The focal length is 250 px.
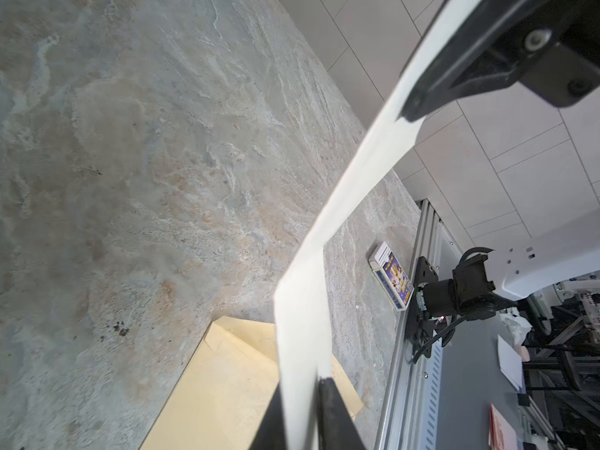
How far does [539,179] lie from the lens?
22.84 inches

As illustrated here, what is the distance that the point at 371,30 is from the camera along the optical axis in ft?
1.881

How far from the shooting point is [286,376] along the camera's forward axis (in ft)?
0.200

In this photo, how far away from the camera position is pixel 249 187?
33.5 cm

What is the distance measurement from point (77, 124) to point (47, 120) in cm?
1.9

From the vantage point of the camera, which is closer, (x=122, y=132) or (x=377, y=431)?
(x=122, y=132)

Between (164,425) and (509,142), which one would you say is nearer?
(164,425)

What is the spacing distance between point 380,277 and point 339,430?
40.5cm

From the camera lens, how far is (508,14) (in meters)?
0.076

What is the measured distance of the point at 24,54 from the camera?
0.769ft

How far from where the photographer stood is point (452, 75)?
84 mm

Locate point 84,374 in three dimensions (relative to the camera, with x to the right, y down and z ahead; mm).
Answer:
(-157, 102, 181)

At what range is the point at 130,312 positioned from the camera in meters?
0.211

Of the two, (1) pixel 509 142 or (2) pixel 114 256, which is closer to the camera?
(2) pixel 114 256

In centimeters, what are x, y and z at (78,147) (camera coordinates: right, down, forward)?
(-19.7, -6.4, 23.2)

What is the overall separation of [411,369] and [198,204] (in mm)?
417

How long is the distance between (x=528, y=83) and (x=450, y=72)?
0.249 ft

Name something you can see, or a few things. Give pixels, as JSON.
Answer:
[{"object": "sheet", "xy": [304, 311]}]
